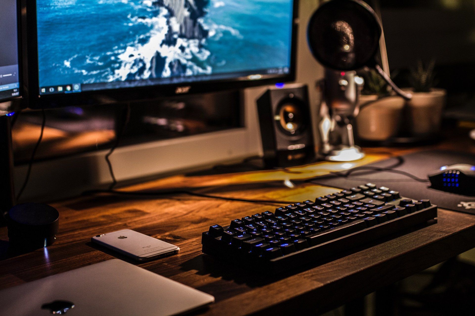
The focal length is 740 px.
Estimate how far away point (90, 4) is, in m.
1.12
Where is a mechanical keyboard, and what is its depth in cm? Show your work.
Position in the image: (315, 228)
Endpoints: (203, 251), (435, 206)
Size in pixels = sqrt((435 - 203)**2 + (251 - 206)**2) = 236 px
Real size ~ 30.5 cm
Depth = focal length * real size / size in pixels = 740 * 30.5 / 236 = 95.6 cm
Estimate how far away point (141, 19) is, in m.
1.18
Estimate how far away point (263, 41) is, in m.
1.37
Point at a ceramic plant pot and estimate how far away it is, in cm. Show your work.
Position in the image: (426, 111)
Endpoints: (417, 135), (434, 88)
Size in pixels = sqrt((434 - 417)**2 + (135 - 88)**2) = 50 px
Real size ~ 10.5 cm
Depth = focal length * real size / size in pixels = 740 * 10.5 / 50 = 155.4 cm
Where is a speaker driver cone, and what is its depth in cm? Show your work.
Position in the image: (291, 117)
Endpoints: (285, 100), (296, 135)
Size in pixels = sqrt((296 - 285)**2 + (135 - 100)**2) = 37 px
Real size ~ 7.1 cm
Depth = focal length * real size / size in pixels = 740 * 7.1 / 37 = 142.0 cm
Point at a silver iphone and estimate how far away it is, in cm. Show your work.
Position in the image: (135, 244)
Endpoints: (91, 238), (177, 252)
Size in pixels = sqrt((177 - 91)**2 + (252 - 238)**2) = 87 px
Real size ~ 11.2 cm
Depth = focal length * real size / size in pixels = 740 * 11.2 / 87 = 95.3 cm
